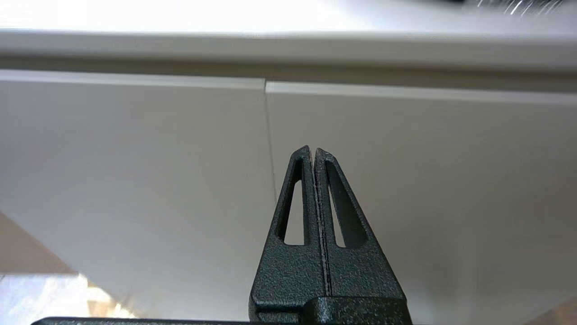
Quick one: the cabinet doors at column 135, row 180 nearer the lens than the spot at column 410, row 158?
Nope.
